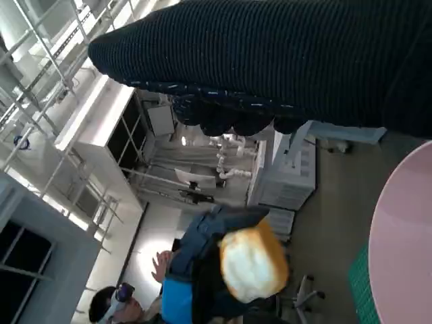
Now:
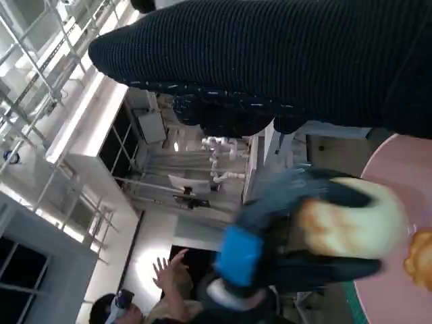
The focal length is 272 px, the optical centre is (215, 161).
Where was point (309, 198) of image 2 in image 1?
moved
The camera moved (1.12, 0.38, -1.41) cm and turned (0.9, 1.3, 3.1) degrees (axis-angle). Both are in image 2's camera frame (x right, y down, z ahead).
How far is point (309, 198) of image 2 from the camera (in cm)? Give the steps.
In image 1: it moved, so can't triangulate
Estimated depth ~ 17.9 cm
